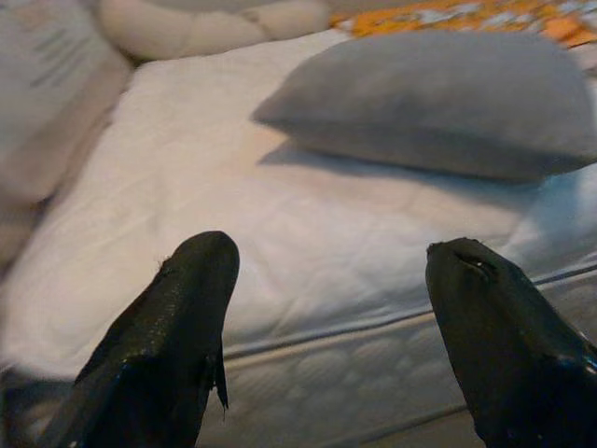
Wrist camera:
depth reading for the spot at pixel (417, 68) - 16.6 inches
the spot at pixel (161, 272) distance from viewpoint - 3.2 inches
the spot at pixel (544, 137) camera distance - 15.1 inches
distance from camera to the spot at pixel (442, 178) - 18.0 inches
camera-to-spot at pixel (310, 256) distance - 15.9 inches
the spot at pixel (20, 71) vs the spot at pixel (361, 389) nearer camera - The spot at pixel (361, 389)
